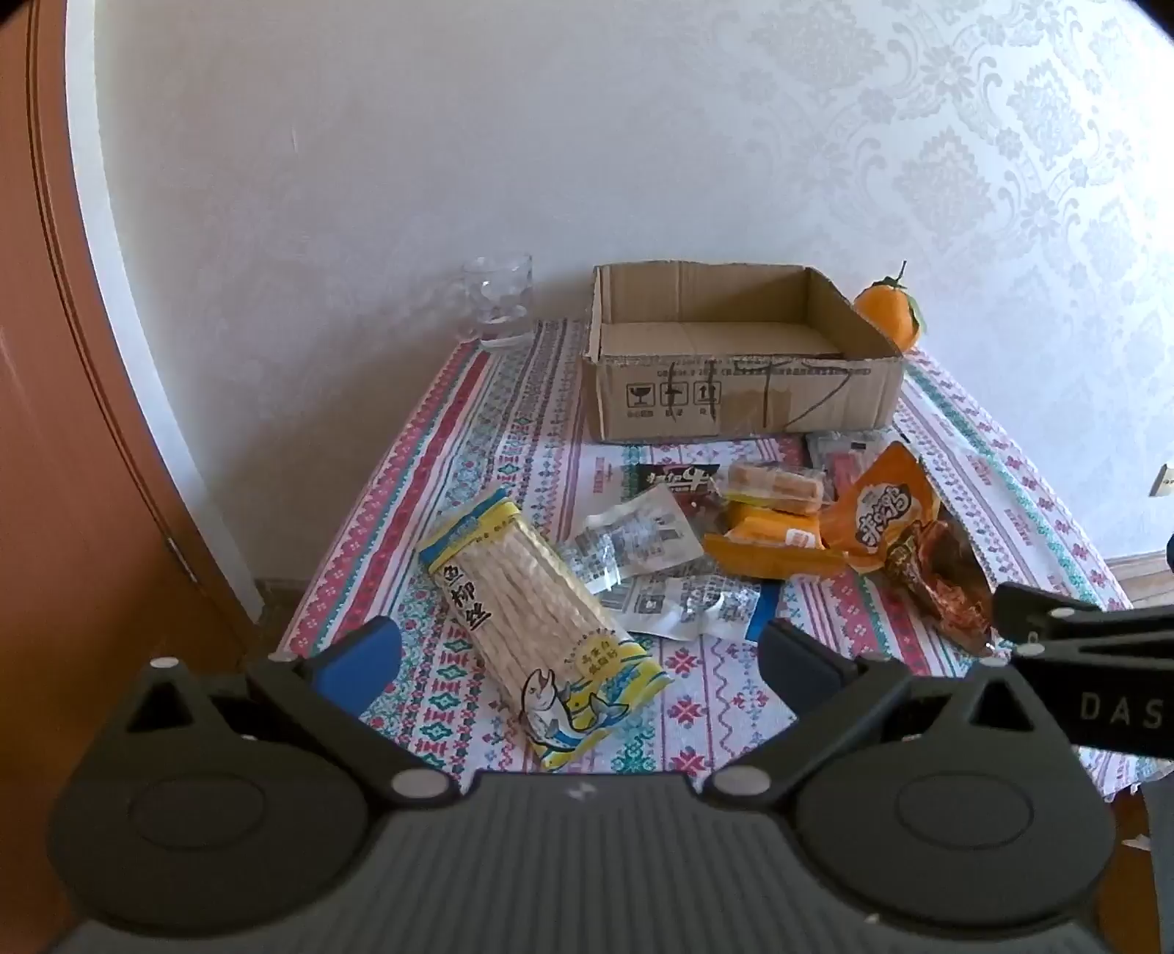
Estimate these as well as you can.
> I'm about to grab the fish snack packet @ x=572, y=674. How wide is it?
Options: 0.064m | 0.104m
0.064m
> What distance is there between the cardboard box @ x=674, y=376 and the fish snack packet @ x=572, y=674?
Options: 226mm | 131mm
226mm
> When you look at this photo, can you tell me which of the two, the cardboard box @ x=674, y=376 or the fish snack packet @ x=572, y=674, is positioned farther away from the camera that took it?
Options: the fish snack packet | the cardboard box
the cardboard box
